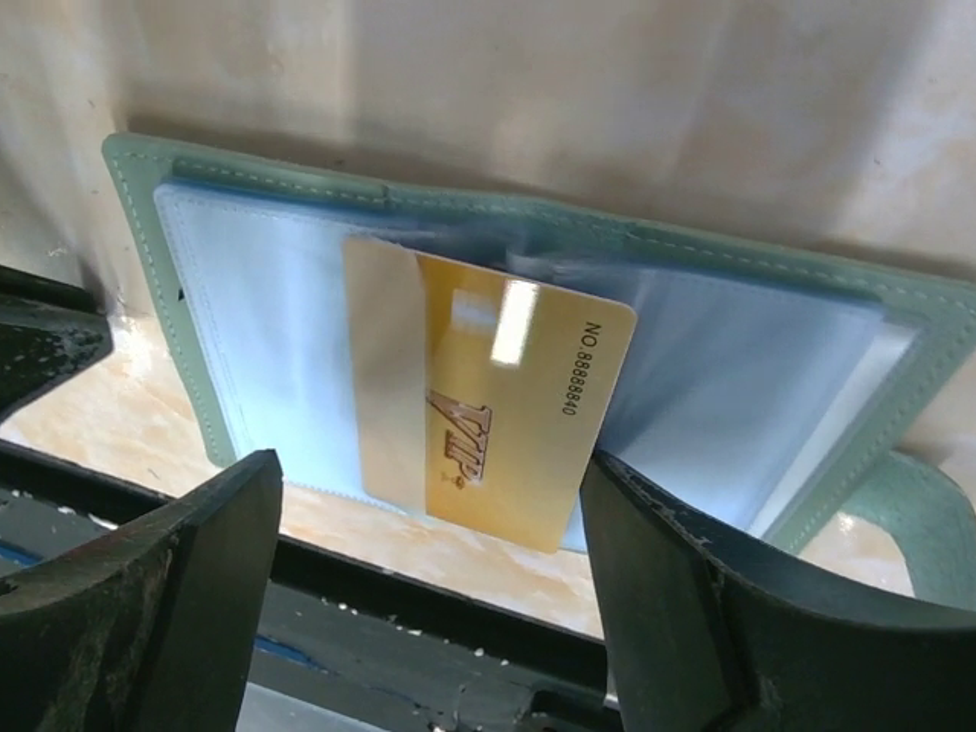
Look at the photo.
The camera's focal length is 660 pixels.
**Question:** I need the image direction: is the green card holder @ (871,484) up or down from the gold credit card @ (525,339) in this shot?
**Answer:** down

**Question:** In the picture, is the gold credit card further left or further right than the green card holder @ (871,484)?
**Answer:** left

